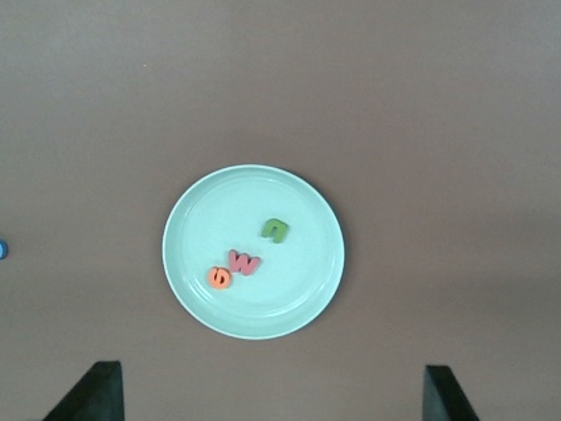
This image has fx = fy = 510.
- How much lateral travel brings the tool tip in line with the blue plate at (221, 213) (cm)? Roughly is fine.
- That's 9 centimeters to the left.
- Would a 25 centimeters advance of the TCP along its approach vector fall short of the blue plate at (221, 213)?
- yep
